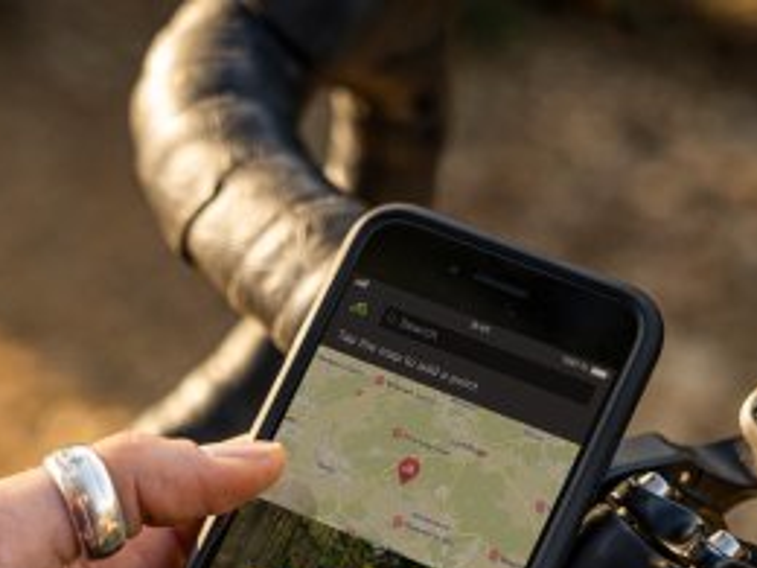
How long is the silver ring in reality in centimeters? 2.4 cm
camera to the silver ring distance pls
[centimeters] 48.8 cm
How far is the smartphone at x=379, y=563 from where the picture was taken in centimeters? 47.1 cm
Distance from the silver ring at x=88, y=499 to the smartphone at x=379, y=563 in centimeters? 6.4 cm
